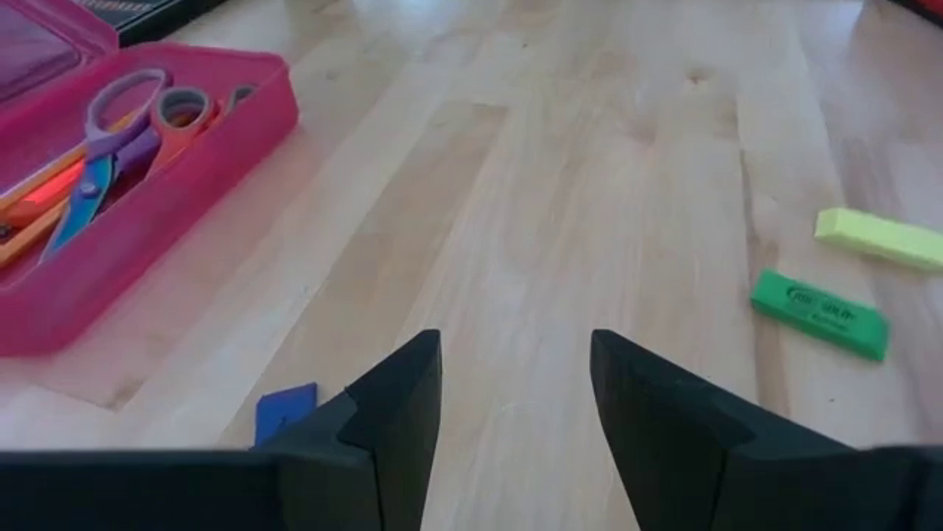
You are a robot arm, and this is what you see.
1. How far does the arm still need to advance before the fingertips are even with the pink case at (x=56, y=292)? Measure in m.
about 0.083 m
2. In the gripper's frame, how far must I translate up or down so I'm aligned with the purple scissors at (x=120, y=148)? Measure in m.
0.027 m up
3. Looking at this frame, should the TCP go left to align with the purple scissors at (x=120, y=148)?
yes
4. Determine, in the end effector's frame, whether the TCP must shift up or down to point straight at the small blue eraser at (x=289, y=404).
down
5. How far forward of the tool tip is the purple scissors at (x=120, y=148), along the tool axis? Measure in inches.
about 7.6 in
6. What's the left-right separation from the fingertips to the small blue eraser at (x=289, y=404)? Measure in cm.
8.0 cm to the left
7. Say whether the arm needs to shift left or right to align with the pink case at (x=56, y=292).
left
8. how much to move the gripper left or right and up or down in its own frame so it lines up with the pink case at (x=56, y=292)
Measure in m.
0.183 m to the left, 0.020 m down
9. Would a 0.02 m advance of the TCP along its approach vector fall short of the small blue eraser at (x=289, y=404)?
yes
